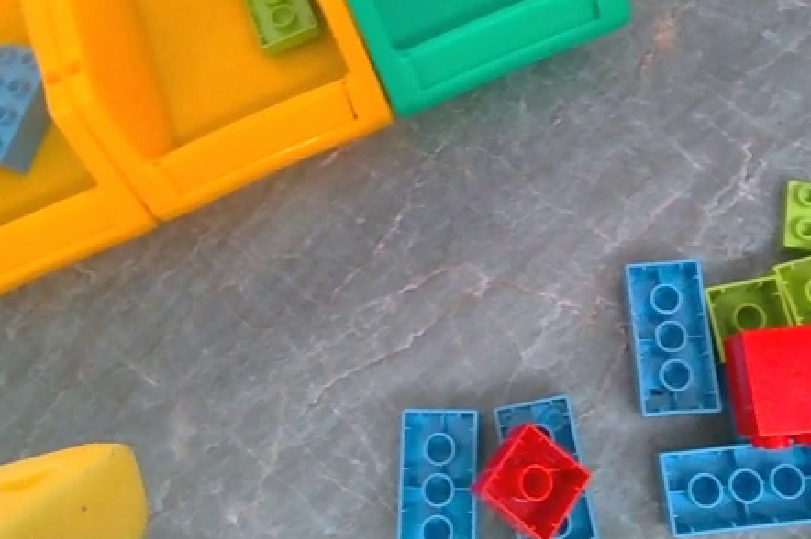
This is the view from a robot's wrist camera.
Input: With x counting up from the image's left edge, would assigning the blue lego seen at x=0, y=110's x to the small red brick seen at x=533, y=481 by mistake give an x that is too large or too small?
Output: too small
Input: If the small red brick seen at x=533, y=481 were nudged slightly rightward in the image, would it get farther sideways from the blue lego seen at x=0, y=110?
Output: yes
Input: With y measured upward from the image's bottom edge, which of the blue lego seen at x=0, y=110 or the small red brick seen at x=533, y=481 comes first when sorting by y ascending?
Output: the small red brick
